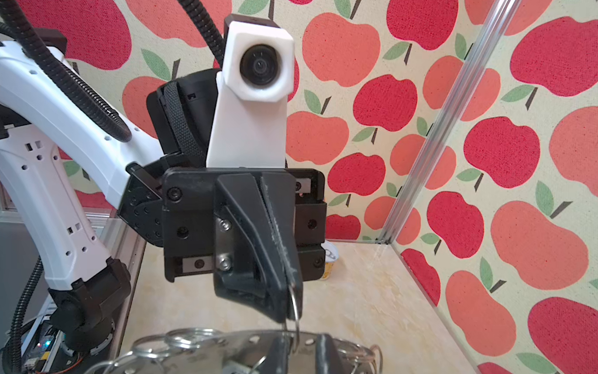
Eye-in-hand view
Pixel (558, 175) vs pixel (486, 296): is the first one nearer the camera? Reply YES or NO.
YES
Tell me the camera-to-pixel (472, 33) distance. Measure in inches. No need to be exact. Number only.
28
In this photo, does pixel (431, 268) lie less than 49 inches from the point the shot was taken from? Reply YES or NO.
YES
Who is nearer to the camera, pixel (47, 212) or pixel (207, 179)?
pixel (207, 179)
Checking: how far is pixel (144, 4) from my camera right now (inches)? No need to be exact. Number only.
21
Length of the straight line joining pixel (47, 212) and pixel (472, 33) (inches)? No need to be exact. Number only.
36
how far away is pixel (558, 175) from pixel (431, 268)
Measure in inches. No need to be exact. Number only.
15
